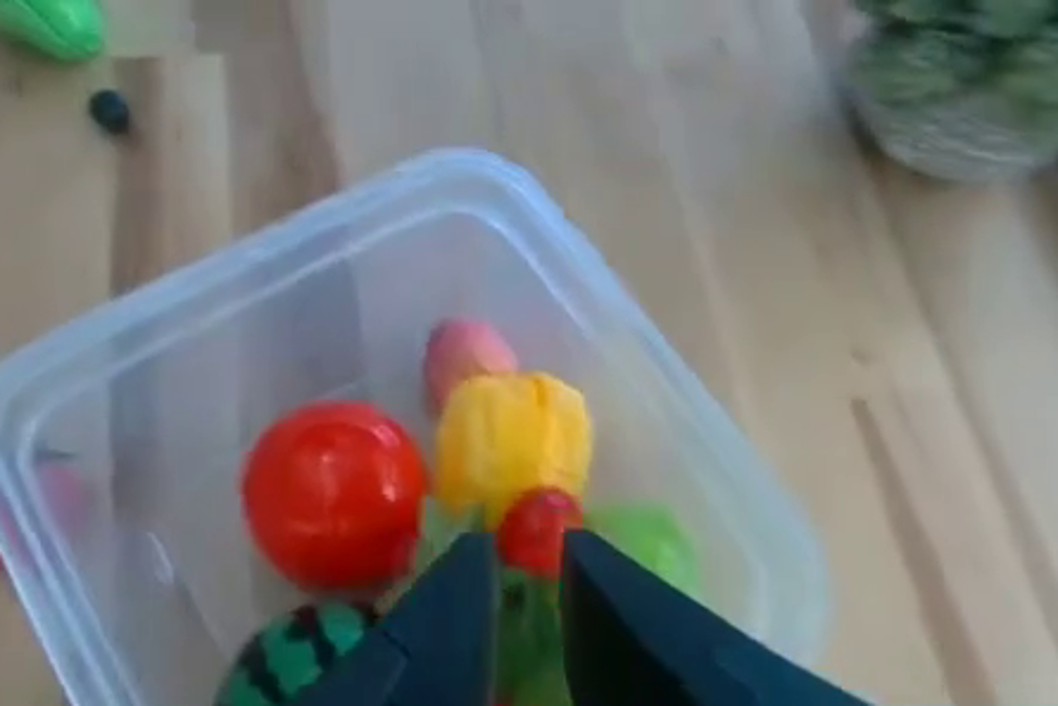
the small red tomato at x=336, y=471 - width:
5.1 cm
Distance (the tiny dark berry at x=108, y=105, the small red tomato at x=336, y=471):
18.8 cm
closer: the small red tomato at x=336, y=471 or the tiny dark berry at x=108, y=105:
The small red tomato
